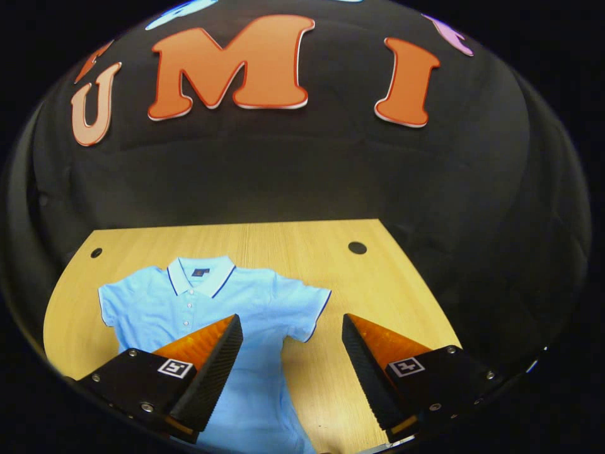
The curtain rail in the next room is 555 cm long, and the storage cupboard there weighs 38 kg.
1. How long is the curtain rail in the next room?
The curtain rail is 555 cm long.
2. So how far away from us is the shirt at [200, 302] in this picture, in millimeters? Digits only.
343
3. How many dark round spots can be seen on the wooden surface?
There are two dark round spots.
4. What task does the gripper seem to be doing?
Handling or folding a shirt
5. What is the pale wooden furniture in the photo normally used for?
Working at or putting things on
